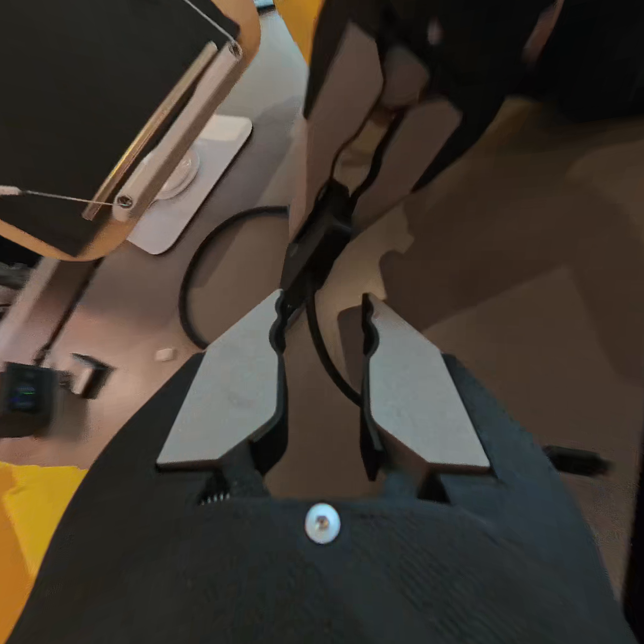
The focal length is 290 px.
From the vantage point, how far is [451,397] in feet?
0.257

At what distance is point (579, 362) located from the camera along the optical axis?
174 mm

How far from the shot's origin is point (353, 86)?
134 mm

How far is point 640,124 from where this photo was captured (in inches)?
8.12

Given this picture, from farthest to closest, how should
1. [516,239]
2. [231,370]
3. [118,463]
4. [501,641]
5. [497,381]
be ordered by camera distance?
1. [516,239]
2. [497,381]
3. [231,370]
4. [118,463]
5. [501,641]

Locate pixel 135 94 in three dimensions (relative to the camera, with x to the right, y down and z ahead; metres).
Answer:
(-0.172, -0.211, 0.270)

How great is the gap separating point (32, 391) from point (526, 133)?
22.45 inches

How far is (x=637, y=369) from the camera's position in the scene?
0.163 m

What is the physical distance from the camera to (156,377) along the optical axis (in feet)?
1.007

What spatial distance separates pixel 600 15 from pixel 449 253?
6.45 inches

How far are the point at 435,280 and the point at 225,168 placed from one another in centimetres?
31.8

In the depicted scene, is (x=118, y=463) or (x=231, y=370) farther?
(x=231, y=370)

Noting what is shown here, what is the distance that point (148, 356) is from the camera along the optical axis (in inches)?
12.68

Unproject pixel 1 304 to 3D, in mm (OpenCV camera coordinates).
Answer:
(-2301, -132, 2128)

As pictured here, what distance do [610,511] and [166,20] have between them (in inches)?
19.62

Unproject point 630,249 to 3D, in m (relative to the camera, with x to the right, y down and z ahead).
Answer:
(0.197, -0.047, 0.183)

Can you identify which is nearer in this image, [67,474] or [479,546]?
[479,546]

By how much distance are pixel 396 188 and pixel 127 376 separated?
332 millimetres

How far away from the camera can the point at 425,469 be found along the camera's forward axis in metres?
0.063

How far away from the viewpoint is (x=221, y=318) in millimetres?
300

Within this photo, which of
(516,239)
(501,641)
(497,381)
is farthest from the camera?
(516,239)

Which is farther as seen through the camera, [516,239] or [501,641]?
[516,239]

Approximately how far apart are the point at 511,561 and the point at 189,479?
5.9cm
